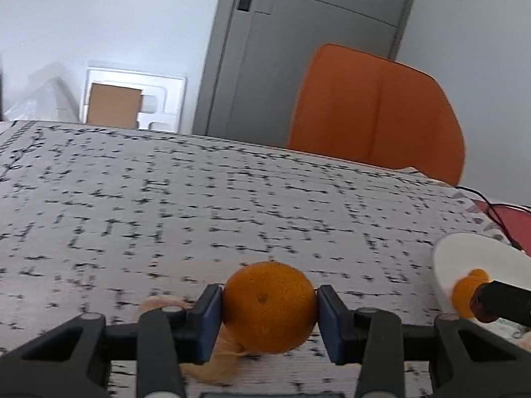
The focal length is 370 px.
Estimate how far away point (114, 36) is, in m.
1.39
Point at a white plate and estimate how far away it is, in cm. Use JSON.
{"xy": [459, 254], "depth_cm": 32.9}
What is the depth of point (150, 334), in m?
0.08
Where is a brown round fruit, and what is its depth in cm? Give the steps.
Position in the image: (268, 298)
Edge pixels: (269, 261), (269, 352)
Size in pixels = 352 - 261 = 91 px
Physical size ≈ 3.4 cm
Depth = focal length * physical size / size in pixels = 370 * 3.4 / 91 = 13.8 cm
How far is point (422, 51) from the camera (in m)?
1.44
